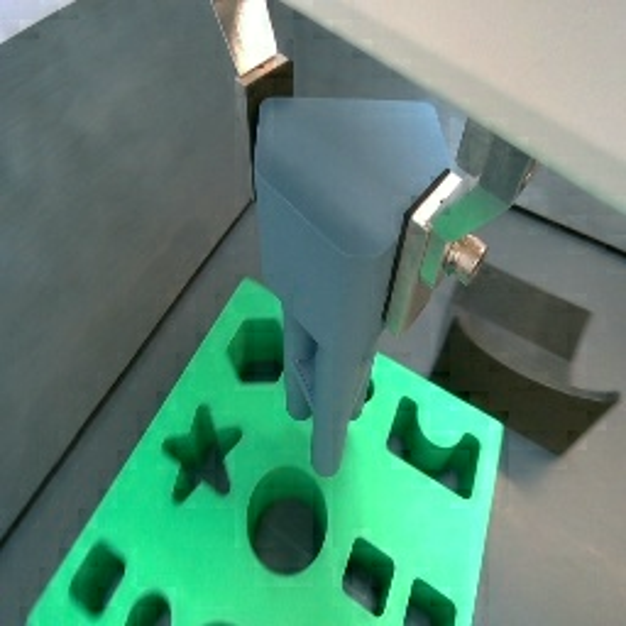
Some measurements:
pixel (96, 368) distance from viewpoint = 321 millimetres
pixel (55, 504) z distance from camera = 290 millimetres
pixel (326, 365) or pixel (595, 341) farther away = pixel (595, 341)
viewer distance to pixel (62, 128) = 284 millimetres
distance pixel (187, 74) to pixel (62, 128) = 133 millimetres
